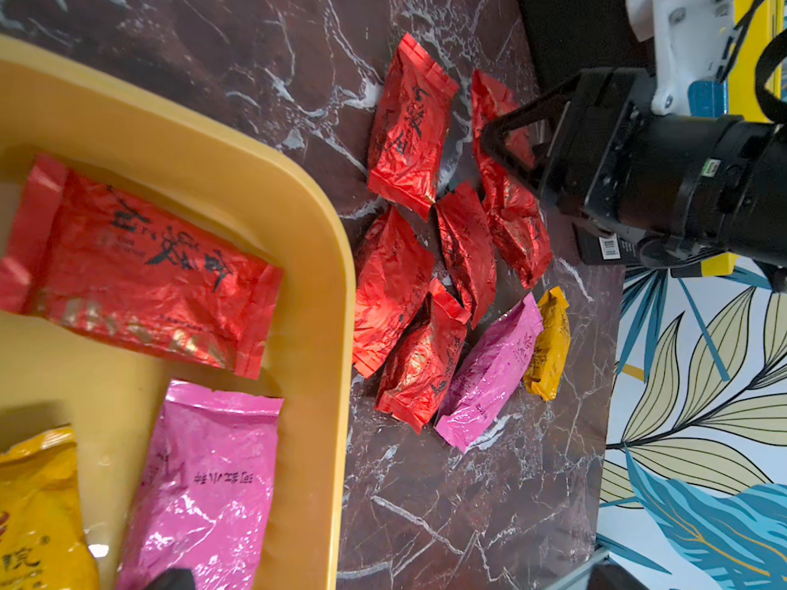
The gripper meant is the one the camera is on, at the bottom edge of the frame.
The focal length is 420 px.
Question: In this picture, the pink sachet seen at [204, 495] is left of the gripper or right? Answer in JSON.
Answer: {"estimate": "left"}

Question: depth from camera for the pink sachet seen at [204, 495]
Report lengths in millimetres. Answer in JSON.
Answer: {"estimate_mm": 178}

